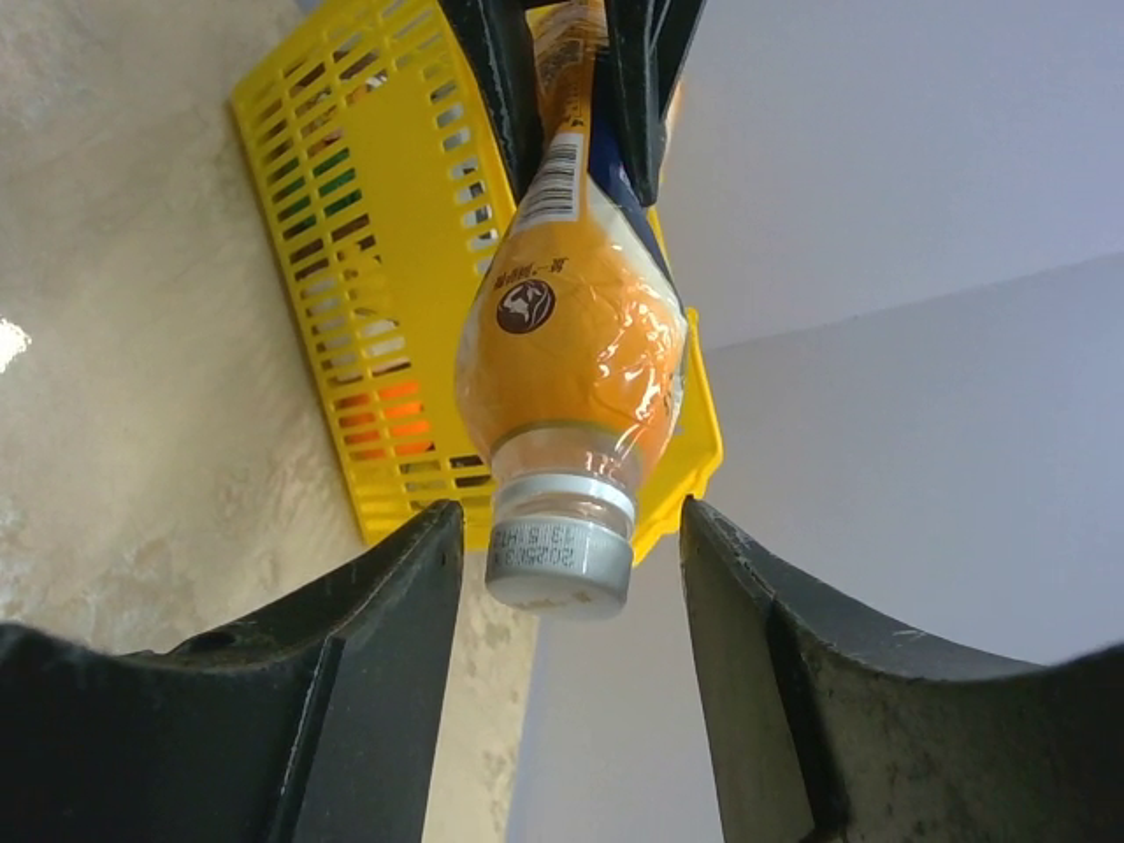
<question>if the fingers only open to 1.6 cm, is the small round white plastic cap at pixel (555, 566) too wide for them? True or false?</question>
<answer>True</answer>
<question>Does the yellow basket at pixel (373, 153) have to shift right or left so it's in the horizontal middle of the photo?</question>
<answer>Right</answer>
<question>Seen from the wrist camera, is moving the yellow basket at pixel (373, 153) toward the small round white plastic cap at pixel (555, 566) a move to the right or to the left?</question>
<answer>Right</answer>
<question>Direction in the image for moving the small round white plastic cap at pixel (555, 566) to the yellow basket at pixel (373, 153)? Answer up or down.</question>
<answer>Up</answer>
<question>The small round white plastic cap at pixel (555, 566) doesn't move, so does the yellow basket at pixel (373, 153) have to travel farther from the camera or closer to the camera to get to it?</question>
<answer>Closer</answer>
